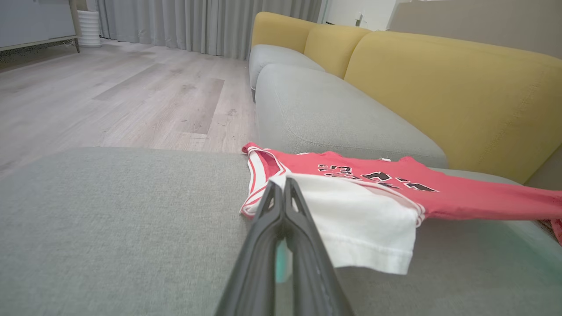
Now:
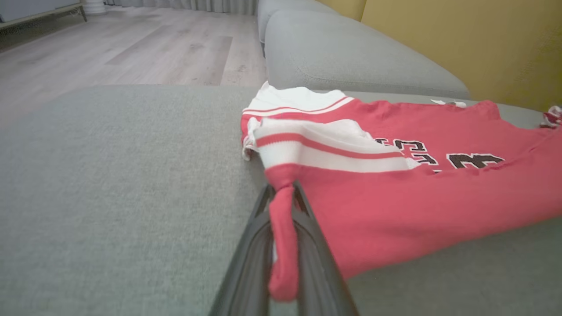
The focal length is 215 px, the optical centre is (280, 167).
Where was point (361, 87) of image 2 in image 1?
[348, 151]
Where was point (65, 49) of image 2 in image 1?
[53, 80]
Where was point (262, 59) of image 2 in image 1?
[252, 105]
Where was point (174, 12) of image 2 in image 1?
[169, 52]
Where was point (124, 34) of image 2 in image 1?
[116, 69]
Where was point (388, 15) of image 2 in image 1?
[369, 76]
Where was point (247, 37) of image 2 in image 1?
[238, 81]
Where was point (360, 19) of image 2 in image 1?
[343, 76]
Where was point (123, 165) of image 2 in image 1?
[112, 274]
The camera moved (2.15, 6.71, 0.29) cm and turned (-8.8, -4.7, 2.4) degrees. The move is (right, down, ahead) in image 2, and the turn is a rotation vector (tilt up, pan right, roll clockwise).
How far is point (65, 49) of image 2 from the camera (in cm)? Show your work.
Same point in image 1: (53, 80)
Lens distortion: too large to triangulate
Depth: about 137.7 cm
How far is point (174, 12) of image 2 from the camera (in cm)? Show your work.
Same point in image 1: (169, 52)
Lens distortion: small
With the camera's turn undone = (169, 52) rotated by (8.8, 4.7, -2.4) degrees = (175, 16)
Disparity in y = 16 - 12 = 4 px, too small to triangulate
Depth: about 258.4 cm
